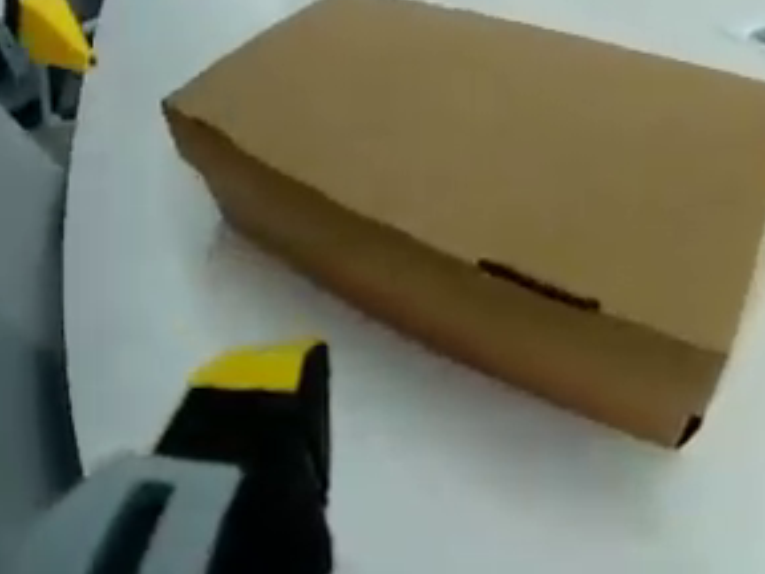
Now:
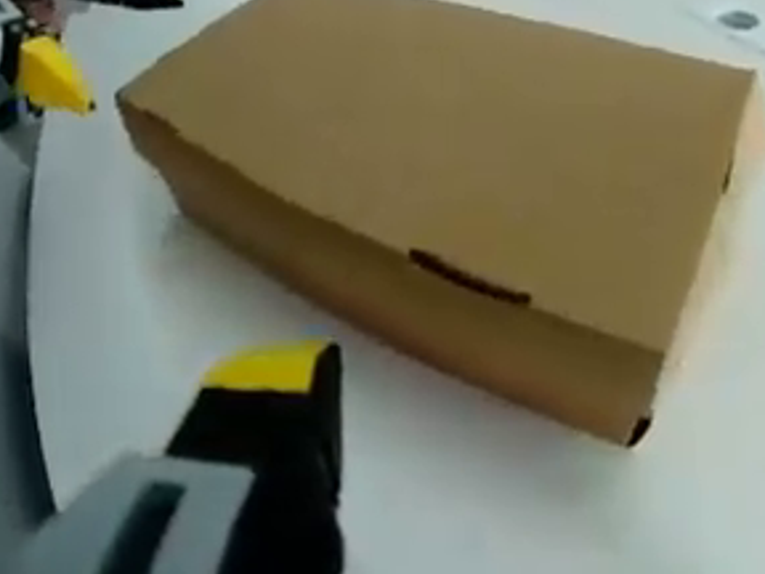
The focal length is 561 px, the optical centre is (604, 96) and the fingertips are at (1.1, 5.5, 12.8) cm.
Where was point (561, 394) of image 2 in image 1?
[610, 398]
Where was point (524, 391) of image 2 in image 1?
[572, 395]
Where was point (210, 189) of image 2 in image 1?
[257, 196]
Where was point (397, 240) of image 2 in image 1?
[460, 249]
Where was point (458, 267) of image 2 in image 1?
[530, 275]
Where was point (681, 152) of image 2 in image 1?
[727, 167]
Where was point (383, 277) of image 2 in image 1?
[432, 282]
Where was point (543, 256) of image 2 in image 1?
[600, 264]
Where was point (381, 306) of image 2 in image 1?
[428, 312]
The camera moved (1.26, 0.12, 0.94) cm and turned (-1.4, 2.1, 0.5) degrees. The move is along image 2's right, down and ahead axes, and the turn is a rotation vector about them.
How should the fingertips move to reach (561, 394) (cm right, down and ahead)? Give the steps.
Same point in image 1: (610, 398)
Lens distortion: too large to triangulate
Estimated depth ≈ 17.8 cm
Right of the camera ≈ -1.5 cm
Down from the camera ≈ 10.5 cm
From the fingertips = (right, down, depth) - fingertips = (-1.5, 10.5, 17.8) - (1.1, 5.5, 12.8) = (-2.6, 5.0, 5.0) cm
If I closed now, would that point be between the fingertips? no
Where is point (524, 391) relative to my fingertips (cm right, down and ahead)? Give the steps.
Same point in image 1: (572, 395)
Lens distortion: too large to triangulate
Estimated depth ≈ 19.0 cm
Right of the camera ≈ -3.0 cm
Down from the camera ≈ 11.2 cm
From the fingertips = (right, down, depth) - fingertips = (-3.0, 11.2, 19.0) - (1.1, 5.5, 12.8) = (-4.1, 5.7, 6.2) cm
If I closed now, would that point be between the fingertips? no
